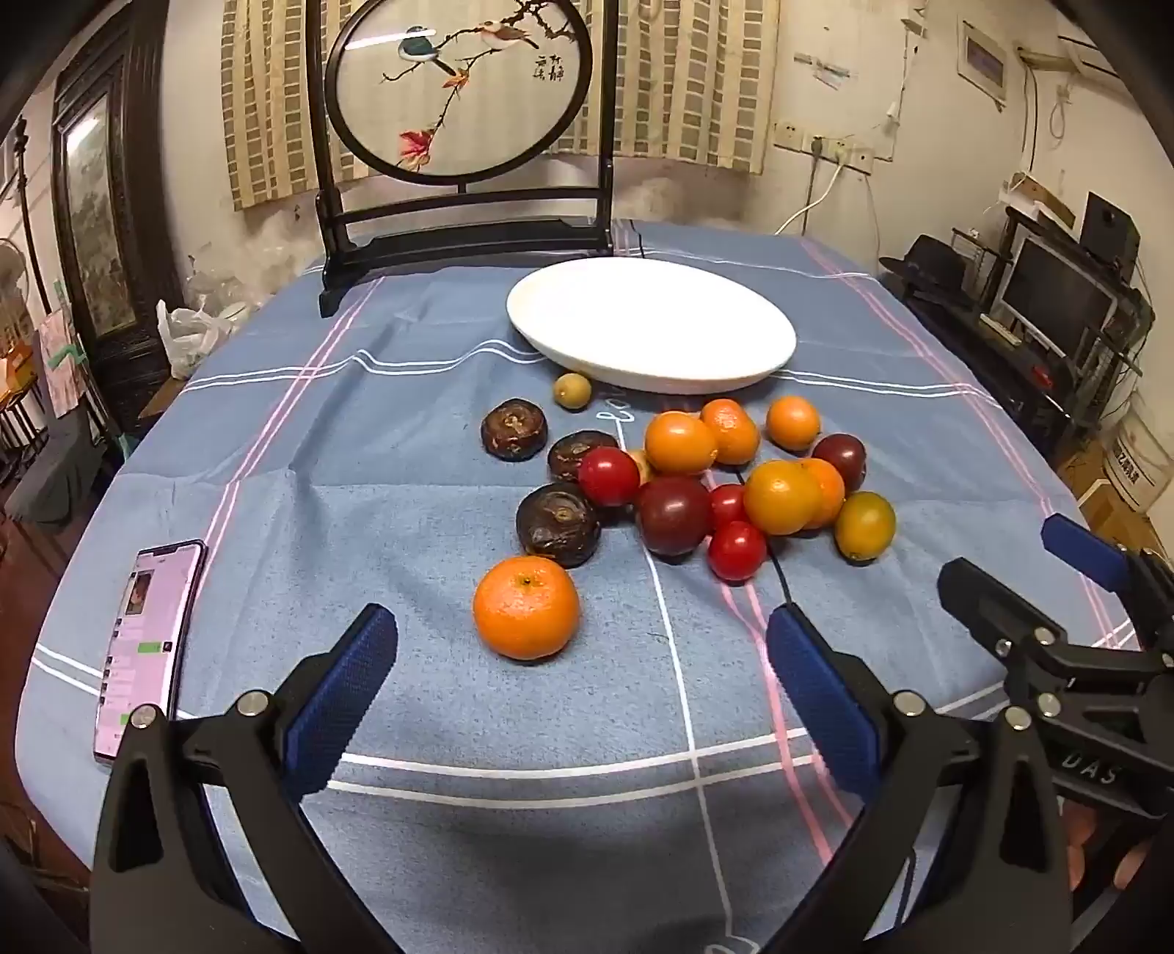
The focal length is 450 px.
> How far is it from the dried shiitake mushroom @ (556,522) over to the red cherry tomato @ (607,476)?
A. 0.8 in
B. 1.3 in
B
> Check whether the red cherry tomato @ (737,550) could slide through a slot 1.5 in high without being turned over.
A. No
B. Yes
B
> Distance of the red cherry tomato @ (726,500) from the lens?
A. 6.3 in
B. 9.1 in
B
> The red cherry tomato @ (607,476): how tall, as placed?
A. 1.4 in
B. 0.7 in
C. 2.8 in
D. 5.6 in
A
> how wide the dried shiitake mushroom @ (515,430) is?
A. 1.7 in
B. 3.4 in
A
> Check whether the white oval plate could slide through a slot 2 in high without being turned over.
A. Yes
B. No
A
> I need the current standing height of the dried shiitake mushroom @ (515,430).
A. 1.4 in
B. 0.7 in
B
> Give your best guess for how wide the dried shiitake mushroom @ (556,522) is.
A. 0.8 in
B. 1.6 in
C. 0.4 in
B
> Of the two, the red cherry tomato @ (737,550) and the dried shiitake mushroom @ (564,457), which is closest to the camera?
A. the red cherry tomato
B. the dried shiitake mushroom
A
